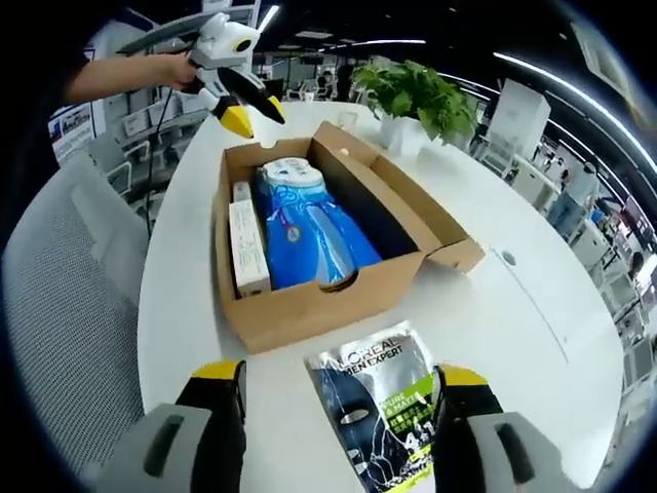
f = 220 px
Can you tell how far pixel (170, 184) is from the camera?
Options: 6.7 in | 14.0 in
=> 14.0 in
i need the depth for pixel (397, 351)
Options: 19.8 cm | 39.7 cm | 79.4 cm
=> 19.8 cm
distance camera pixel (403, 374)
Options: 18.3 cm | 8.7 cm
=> 18.3 cm
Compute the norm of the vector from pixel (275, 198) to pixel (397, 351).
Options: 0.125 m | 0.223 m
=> 0.223 m
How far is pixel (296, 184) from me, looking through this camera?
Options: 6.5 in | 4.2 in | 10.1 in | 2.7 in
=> 10.1 in
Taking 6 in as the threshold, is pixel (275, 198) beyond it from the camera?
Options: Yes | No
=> Yes
